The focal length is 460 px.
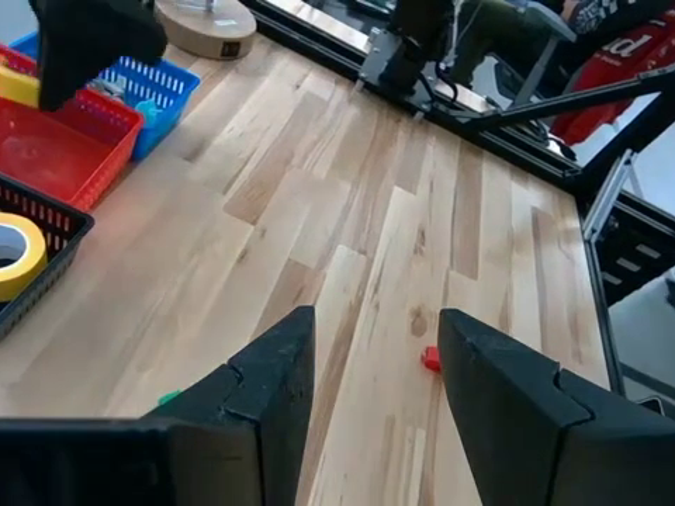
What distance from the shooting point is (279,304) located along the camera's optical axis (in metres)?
0.430

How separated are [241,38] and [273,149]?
190mm

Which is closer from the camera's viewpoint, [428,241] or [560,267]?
[428,241]

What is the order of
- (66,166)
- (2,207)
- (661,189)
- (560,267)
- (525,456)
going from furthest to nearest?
(661,189)
(560,267)
(66,166)
(2,207)
(525,456)

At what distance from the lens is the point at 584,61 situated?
1.723m

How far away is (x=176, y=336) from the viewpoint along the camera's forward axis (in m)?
0.373

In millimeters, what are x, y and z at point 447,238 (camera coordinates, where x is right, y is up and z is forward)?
(142, 19, 585)

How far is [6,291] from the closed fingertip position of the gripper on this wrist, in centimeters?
30.4

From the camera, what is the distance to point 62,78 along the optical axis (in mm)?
308

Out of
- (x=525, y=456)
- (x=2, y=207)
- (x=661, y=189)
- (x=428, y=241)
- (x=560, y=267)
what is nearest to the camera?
(x=525, y=456)

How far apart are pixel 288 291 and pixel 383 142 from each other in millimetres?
316

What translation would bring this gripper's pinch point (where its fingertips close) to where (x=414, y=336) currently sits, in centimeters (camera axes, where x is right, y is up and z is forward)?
(6.8, -6.6, 35.7)

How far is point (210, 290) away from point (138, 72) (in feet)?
0.888

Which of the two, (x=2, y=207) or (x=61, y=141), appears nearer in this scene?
(x=2, y=207)

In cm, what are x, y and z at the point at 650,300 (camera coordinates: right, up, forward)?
(161.2, -24.3, 232.1)

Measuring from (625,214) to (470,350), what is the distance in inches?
32.65

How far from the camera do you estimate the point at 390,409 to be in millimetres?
405

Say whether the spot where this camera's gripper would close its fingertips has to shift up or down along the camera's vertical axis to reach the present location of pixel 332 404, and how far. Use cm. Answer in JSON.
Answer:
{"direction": "down", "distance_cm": 10.9}

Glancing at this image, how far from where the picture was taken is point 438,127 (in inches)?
29.68

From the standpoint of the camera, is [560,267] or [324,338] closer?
[324,338]

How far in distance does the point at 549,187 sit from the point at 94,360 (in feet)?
2.363

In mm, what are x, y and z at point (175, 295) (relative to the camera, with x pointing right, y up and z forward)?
(-141, -37, 395)

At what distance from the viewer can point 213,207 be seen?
1.544ft

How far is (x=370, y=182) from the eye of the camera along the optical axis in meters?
0.594

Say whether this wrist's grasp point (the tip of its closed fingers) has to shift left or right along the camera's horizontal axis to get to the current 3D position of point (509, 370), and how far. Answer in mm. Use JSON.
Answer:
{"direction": "right", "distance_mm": 18}

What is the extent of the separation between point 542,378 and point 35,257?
1.124 feet

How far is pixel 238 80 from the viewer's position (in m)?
0.622
